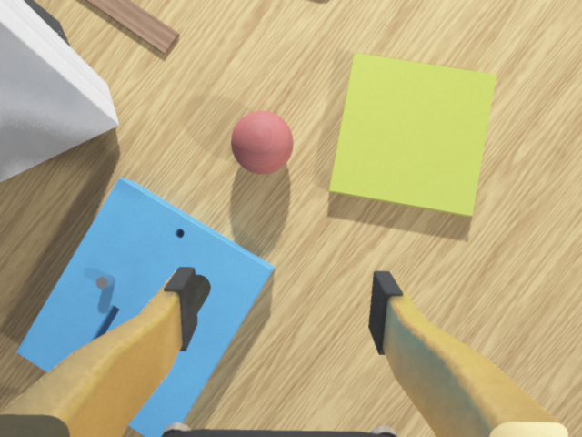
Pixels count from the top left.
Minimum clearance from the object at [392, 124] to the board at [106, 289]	6.3cm
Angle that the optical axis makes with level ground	86°
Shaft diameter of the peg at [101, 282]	0.8cm
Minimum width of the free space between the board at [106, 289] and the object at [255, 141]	4.6cm
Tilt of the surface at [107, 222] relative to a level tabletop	0°
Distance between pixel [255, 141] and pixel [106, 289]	13.6cm
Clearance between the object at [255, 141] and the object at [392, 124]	2.9cm
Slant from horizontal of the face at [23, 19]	90°
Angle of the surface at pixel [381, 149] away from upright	90°
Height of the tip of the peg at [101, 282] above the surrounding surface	0.9cm
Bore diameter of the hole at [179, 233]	0.6cm
